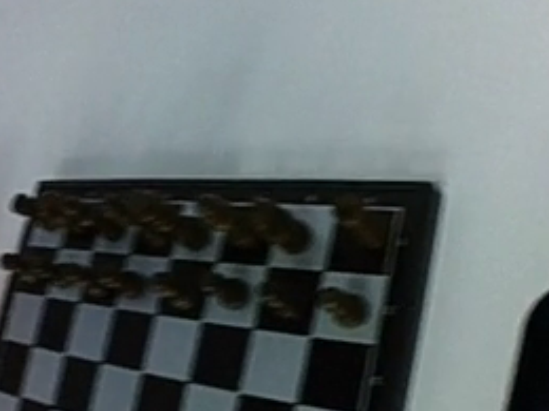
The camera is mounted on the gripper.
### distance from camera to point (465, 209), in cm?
~32.9 cm

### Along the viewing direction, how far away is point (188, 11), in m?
~0.490 m

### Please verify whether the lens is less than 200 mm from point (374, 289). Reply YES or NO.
NO

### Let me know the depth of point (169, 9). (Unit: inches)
~19.8 in

